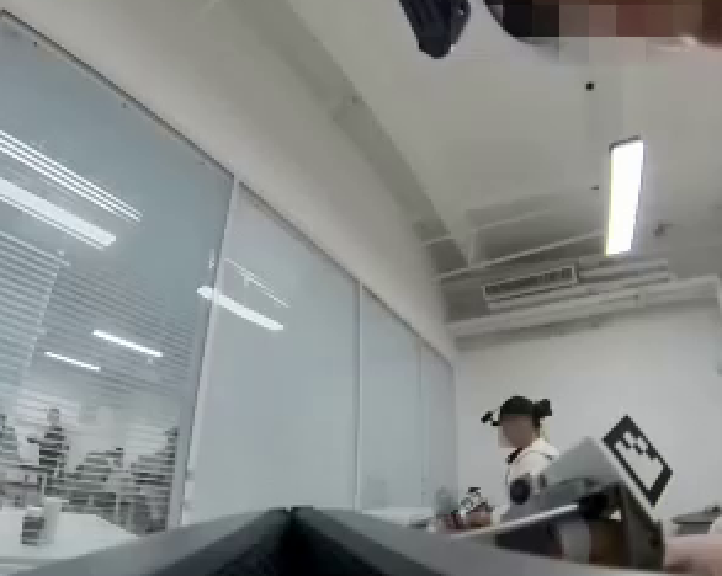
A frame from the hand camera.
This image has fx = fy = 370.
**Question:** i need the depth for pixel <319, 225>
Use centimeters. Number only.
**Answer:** 196.9

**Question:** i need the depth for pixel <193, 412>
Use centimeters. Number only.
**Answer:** 101.5

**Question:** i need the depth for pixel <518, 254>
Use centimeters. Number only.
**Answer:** 331.8

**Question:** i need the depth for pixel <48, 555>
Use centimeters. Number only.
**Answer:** 53.5

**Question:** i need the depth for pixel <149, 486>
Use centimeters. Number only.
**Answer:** 82.1

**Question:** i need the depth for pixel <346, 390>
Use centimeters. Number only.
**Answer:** 185.5

